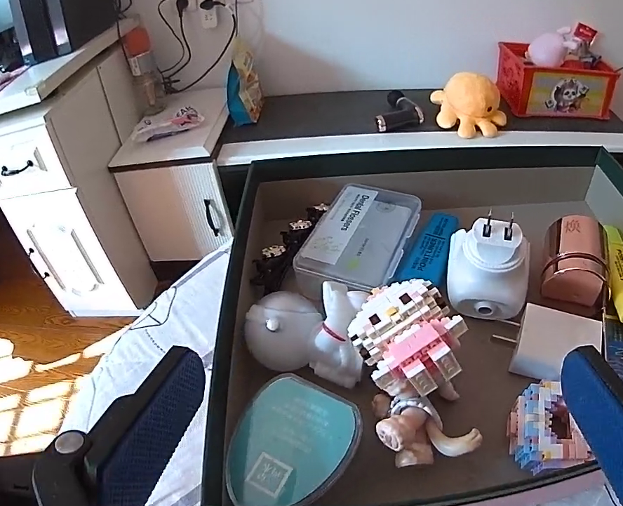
Comparing pixel x=323, y=483 and pixel x=485, y=356, the smaller distance from the camera belongs to pixel x=323, y=483.
Of pixel x=283, y=462 and pixel x=518, y=12, the camera is farther from pixel x=518, y=12.
The distance of pixel x=408, y=266 from pixel x=27, y=236 is about 44 inches.
